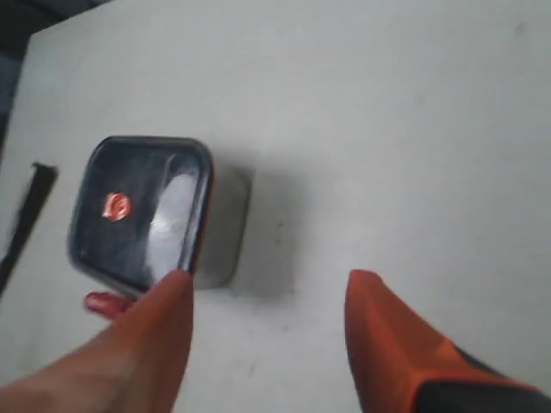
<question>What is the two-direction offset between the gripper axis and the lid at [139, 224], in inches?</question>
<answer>Left by 5.0 inches and down by 4.1 inches.</answer>
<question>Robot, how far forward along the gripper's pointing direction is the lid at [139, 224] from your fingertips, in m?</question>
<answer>0.271 meters.</answer>
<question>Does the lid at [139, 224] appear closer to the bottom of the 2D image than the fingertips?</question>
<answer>No.</answer>
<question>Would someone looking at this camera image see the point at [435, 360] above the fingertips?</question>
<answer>No.</answer>
